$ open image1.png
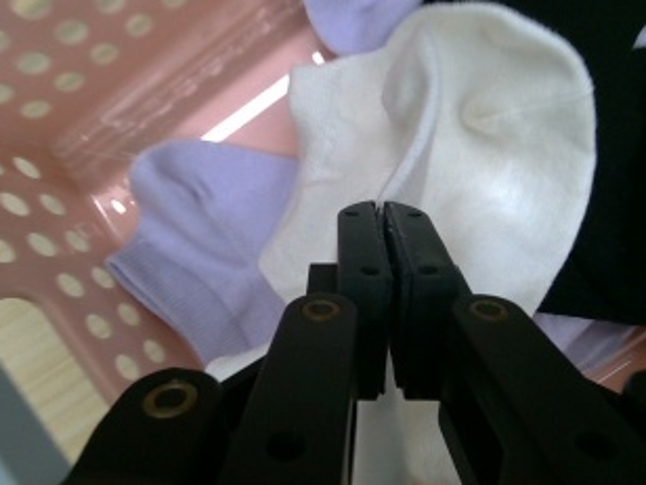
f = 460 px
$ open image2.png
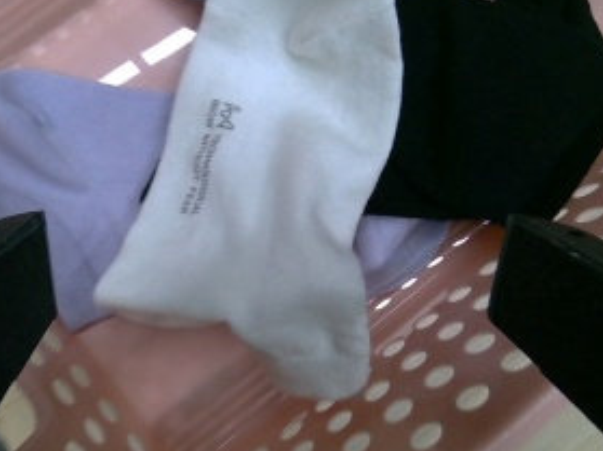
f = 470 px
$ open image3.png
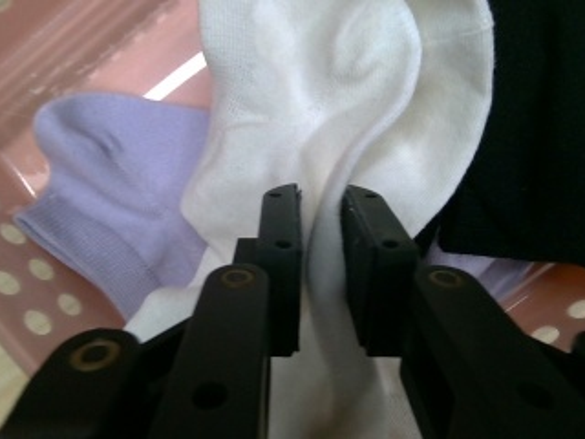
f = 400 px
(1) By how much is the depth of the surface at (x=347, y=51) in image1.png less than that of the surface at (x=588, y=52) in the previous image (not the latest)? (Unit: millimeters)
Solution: 33 millimeters
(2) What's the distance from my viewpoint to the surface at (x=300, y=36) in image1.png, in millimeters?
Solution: 165 millimeters
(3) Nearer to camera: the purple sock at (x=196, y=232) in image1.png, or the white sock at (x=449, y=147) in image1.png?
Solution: the white sock
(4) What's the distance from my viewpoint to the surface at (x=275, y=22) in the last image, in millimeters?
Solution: 108 millimeters
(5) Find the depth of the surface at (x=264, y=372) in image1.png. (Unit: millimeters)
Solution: 62 millimeters
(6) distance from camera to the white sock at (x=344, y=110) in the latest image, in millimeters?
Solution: 111 millimeters
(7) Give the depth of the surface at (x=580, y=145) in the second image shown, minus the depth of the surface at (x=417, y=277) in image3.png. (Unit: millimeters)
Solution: 105 millimeters
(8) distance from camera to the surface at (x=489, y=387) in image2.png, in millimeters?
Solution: 124 millimeters
